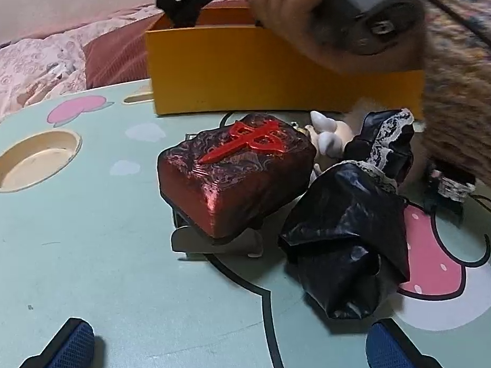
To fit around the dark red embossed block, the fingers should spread 39 mm.
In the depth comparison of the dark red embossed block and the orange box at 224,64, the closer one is the dark red embossed block.
